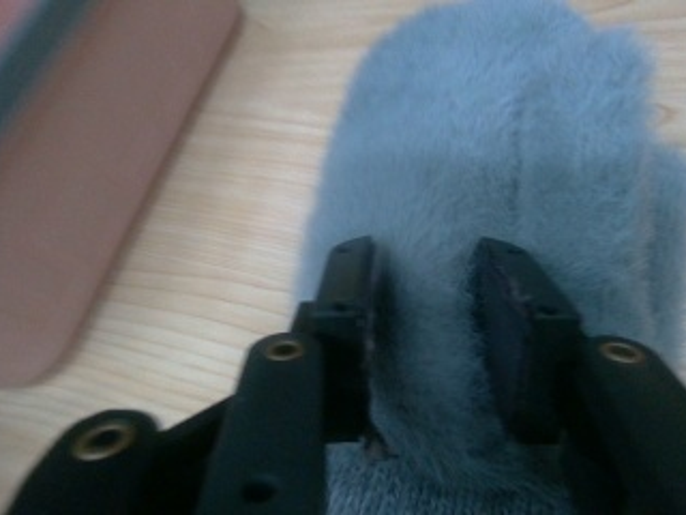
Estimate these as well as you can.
Seen from the camera, pixel (x=496, y=383) lies at a depth of 0.083 metres.
Seen from the camera, pixel (x=138, y=267) lies at a depth of 0.227 metres.
Seen from the camera, pixel (x=320, y=385) lies at a depth of 0.063 metres.
Seen from the camera, pixel (x=262, y=228) lies at a depth of 0.211 metres.
Seen from the camera, pixel (x=213, y=267) lies at a depth of 0.211 metres.
Seen from the camera, pixel (x=286, y=245) lies at a depth of 0.202 metres.
From the lens, pixel (x=672, y=202) is about 0.111 metres away.
The Euclidean distance from pixel (x=496, y=383) to pixel (x=672, y=202) measures 0.071 metres.
